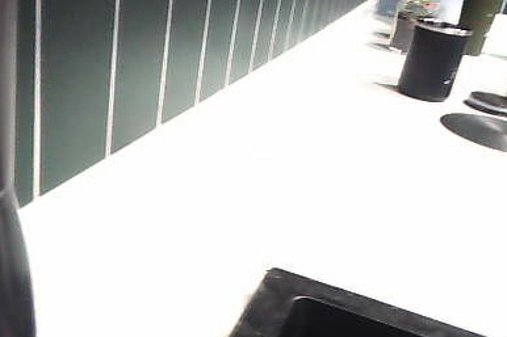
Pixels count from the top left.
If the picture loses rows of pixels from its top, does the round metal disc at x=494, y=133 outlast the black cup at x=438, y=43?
yes

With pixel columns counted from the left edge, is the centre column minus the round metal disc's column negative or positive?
negative

